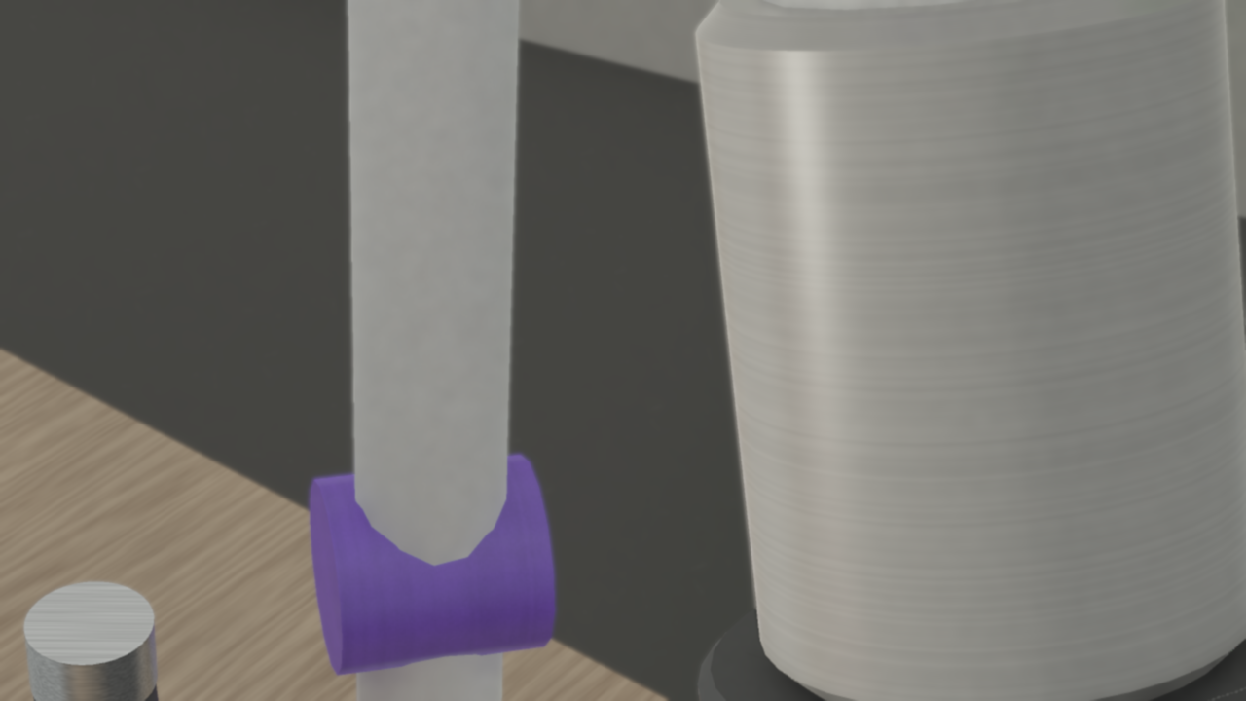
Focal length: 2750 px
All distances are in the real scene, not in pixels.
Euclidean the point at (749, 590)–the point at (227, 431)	0.5 m
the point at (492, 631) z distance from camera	0.8 m
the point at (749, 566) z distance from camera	2.5 m
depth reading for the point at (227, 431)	2.6 m
